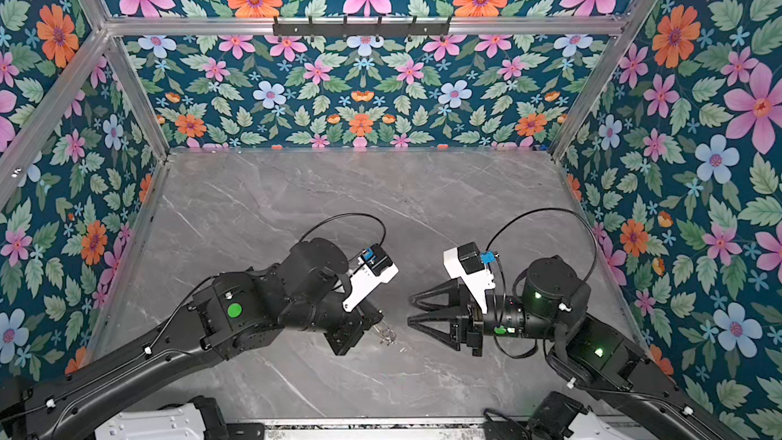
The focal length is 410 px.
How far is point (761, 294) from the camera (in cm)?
67.8
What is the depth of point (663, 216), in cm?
88.3
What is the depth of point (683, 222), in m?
0.827
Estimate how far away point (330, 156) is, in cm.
122.4
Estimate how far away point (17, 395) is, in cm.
40.7
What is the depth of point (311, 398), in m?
0.811
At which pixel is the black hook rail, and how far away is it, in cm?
(379, 29), 93.3 cm
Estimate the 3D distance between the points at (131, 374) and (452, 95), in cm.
98.4
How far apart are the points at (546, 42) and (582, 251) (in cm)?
51.8
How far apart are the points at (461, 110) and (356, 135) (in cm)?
30.8
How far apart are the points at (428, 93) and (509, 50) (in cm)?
22.3
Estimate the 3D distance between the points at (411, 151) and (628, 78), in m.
0.558
